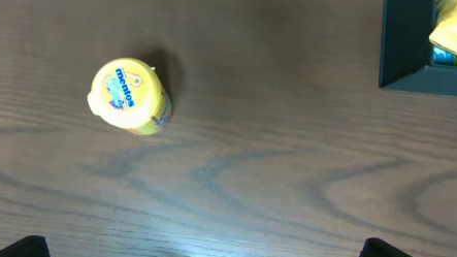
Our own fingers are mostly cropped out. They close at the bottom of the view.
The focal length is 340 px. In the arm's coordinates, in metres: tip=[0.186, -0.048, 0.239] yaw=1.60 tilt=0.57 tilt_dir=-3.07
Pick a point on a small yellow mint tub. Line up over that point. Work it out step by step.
Small yellow mint tub: pixel (128, 96)
Going straight down, the gripper lands at: (204, 197)
Gap right in the image ≈ -0.060 m
Gap up in the image ≈ 0.083 m
Image right, in the arm's axes = (cos(yaw), sin(yaw)) = (cos(1.60), sin(1.60)) = (-0.029, 1.000)
Image up, in the arm's axes = (-sin(yaw), cos(yaw)) = (-1.000, -0.029)
Move = gap right × image right + gap up × image up = -0.060 × (-0.029, 1.000) + 0.083 × (-1.000, -0.029) = (-0.081, -0.062) m
Target = tip + move = (0.186, -0.048) + (-0.081, -0.062) = (0.105, -0.110) m
Length of the move = √((-0.081)² + (-0.062)²) = 0.102 m
Already lined up (within 0.02 m)? 0.102 ≥ 0.02, so no
